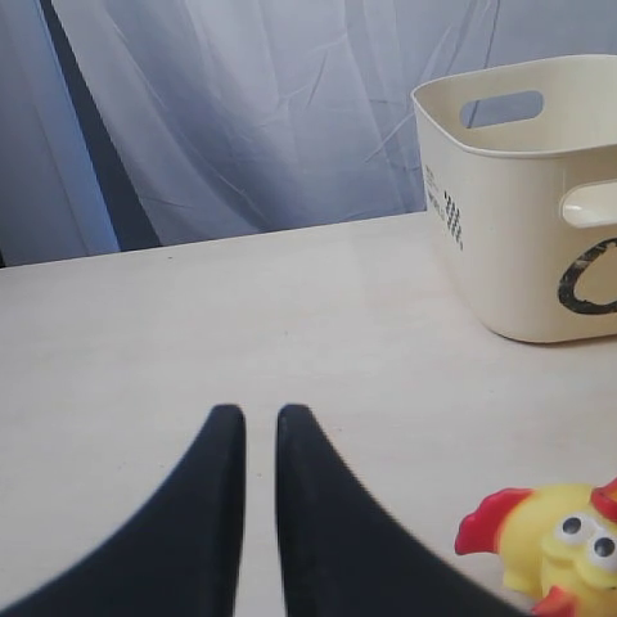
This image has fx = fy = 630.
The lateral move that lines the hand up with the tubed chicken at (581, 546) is 11.6 cm right.
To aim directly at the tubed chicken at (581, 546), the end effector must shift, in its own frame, down.
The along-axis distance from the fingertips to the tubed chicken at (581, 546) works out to 8.2 cm.
